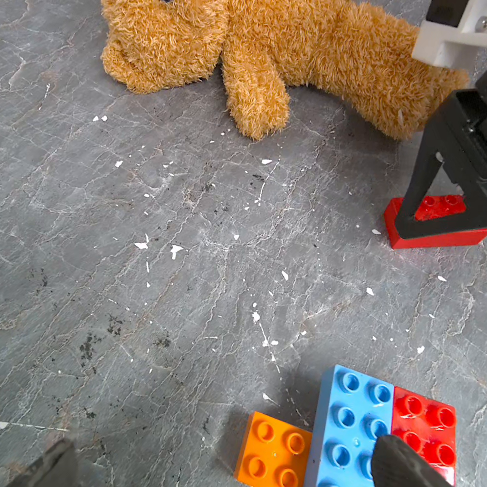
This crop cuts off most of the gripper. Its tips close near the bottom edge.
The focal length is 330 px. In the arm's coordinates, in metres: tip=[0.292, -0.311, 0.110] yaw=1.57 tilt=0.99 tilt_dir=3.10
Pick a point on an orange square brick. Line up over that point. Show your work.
Orange square brick: pixel (272, 458)
Going straight down, the gripper lands at: (217, 468)
Gap right in the image ~ 0.028 m
Gap up in the image ~ 0.004 m
Image right, in the arm's axes = (cos(yaw), sin(yaw)) = (cos(1.57), sin(1.57)) = (0.001, 1.000)
Image up, in the arm's axes = (-sin(yaw), cos(yaw)) = (-1.000, 0.001)
Move = gap right * image right + gap up * image up = 0.028 * (0.001, 1.000) + 0.004 * (-1.000, 0.001) = (-0.004, 0.028) m
Target = tip + move = (0.292, -0.311) + (-0.004, 0.028) = (0.288, -0.283) m
Distance to move = sqrt((-0.004)**2 + 0.028**2) = 0.028 m
Lined up to begin with (within 0.02 m)? 0.028 >= 0.02, so no
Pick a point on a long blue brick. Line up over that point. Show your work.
Long blue brick: pixel (343, 444)
Going straight down, the gripper lands at: (217, 468)
Gap right in the image ~ 0.058 m
Gap up in the image ~ 0.009 m
Image right, in the arm's axes = (cos(yaw), sin(yaw)) = (cos(1.57), sin(1.57)) = (0.001, 1.000)
Image up, in the arm's axes = (-sin(yaw), cos(yaw)) = (-1.000, 0.001)
Move = gap right * image right + gap up * image up = 0.058 * (0.001, 1.000) + 0.009 * (-1.000, 0.001) = (-0.009, 0.058) m
Target = tip + move = (0.292, -0.311) + (-0.009, 0.058) = (0.283, -0.253) m
Distance to move = sqrt((-0.009)**2 + 0.058**2) = 0.059 m
Lined up to begin with (within 0.02 m)? 0.059 >= 0.02, so no
